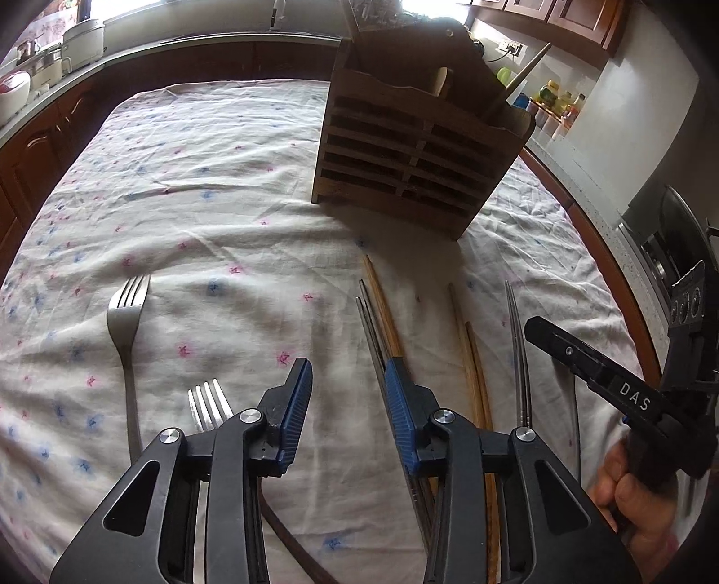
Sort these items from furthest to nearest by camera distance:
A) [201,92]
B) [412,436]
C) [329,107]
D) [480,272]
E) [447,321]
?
[201,92] > [480,272] > [447,321] > [329,107] > [412,436]

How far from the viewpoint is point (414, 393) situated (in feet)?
0.303

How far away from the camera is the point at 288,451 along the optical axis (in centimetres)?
7.4

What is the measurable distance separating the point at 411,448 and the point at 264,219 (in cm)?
18.5

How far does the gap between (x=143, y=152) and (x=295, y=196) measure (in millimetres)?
204

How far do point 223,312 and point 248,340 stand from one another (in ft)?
0.080

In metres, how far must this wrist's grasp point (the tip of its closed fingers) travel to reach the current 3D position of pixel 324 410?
0.030

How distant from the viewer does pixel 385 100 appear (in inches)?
5.82

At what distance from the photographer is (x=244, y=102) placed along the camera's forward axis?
31.8 cm

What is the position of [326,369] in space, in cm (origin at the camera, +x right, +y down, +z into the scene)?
(-1.1, 4.2, 15.1)

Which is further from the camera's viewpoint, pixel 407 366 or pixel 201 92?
pixel 201 92

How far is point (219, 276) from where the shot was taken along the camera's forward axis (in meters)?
0.166

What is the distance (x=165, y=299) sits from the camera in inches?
5.84

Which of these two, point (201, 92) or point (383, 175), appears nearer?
point (383, 175)

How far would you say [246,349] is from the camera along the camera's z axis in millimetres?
146

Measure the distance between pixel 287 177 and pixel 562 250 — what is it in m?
0.372

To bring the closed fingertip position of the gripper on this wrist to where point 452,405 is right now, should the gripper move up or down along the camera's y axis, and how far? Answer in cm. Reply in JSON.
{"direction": "down", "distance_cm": 3.5}

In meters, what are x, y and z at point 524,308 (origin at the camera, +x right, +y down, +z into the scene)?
(0.167, 0.013, 0.220)

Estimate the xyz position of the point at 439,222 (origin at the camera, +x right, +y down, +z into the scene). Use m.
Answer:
(0.084, -0.064, 0.232)

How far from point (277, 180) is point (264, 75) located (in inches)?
40.80

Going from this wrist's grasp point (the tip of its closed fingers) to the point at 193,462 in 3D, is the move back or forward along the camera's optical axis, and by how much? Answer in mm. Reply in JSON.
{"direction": "back", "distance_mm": 67}

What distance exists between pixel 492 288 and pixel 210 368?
0.742 feet

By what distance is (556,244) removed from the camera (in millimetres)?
308

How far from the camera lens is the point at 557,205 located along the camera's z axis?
0.395 m

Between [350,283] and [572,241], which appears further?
[572,241]

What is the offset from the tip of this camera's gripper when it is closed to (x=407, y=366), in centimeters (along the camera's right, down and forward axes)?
(3.8, 1.0, 3.4)

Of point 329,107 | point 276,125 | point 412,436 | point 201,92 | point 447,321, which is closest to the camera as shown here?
point 412,436
